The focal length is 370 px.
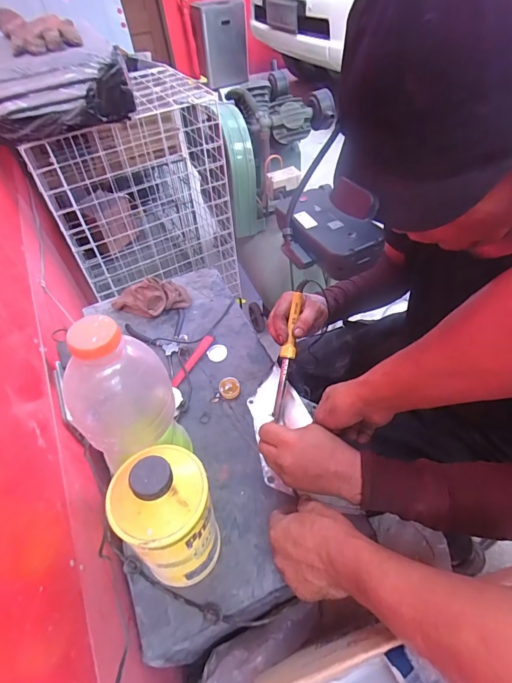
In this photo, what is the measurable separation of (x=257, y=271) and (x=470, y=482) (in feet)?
3.384

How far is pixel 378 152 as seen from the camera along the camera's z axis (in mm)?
256

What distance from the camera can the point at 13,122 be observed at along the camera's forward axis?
703 millimetres

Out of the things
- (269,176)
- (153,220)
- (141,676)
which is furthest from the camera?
(153,220)

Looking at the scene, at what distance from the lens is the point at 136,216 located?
1343mm

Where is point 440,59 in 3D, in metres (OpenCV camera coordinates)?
(0.106, -0.163, 0.213)

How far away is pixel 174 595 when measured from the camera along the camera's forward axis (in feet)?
1.397

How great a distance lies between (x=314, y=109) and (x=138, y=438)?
3.387 ft

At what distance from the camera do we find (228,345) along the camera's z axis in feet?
2.175

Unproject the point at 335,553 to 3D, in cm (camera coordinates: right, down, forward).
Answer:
(7.6, 20.2, 35.2)

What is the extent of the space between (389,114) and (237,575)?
0.484m

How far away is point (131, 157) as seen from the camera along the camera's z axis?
3.918 feet

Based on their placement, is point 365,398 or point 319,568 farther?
point 365,398

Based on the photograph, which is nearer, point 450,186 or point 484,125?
point 484,125

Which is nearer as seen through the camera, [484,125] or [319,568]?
[484,125]

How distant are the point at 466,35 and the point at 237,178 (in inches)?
38.75

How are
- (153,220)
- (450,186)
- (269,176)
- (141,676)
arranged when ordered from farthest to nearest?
1. (153,220)
2. (269,176)
3. (141,676)
4. (450,186)

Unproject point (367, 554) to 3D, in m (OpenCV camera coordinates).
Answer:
(0.100, 0.192, 0.333)

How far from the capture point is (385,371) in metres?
0.395

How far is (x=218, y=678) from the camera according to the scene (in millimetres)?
428

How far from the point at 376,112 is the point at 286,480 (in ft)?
1.255

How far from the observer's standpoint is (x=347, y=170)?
0.291 metres

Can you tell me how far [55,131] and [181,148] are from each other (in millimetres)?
571
